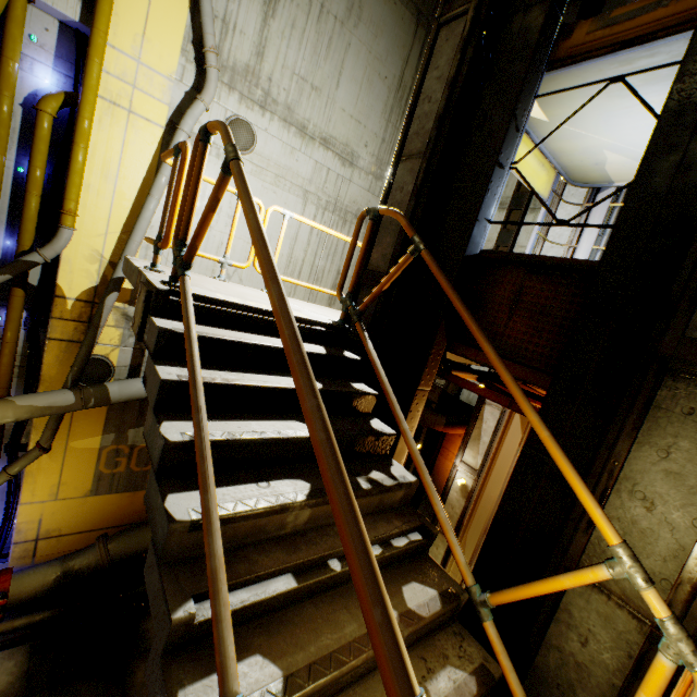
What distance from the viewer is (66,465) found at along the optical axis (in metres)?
8.38

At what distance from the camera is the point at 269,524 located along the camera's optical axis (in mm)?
2152

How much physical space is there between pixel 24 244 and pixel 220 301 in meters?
6.53

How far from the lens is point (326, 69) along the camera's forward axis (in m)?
9.12

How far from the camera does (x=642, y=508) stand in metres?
2.13

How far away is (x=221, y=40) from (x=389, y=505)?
32.3 feet

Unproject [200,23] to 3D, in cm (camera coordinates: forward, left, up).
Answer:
(735, 311, 685)

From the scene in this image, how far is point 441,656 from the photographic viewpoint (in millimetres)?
2291

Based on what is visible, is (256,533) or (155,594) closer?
(155,594)

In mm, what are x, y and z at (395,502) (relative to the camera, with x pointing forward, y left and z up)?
(2941, -400, -1301)

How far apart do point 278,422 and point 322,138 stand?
9.41 meters

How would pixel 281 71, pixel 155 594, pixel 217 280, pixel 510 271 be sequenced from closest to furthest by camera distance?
1. pixel 155 594
2. pixel 510 271
3. pixel 217 280
4. pixel 281 71

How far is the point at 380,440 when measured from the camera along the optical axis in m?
3.18

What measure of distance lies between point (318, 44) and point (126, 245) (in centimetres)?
694

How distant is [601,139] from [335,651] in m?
6.22

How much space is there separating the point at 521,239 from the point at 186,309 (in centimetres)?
976

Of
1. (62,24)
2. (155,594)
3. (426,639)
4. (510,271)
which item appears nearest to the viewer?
(155,594)

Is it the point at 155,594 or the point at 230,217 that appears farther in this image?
the point at 230,217

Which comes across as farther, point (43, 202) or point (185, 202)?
point (43, 202)

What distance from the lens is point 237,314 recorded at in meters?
3.20

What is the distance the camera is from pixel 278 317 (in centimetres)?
144

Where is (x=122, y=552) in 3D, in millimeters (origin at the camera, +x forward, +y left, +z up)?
(8547, 5542, -5008)

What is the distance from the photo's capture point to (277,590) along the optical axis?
6.30ft
